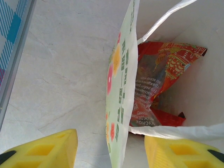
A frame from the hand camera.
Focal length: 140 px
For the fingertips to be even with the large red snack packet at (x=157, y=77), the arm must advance 13.6 cm.
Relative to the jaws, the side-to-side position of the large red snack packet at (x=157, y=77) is 7.6 cm to the right.
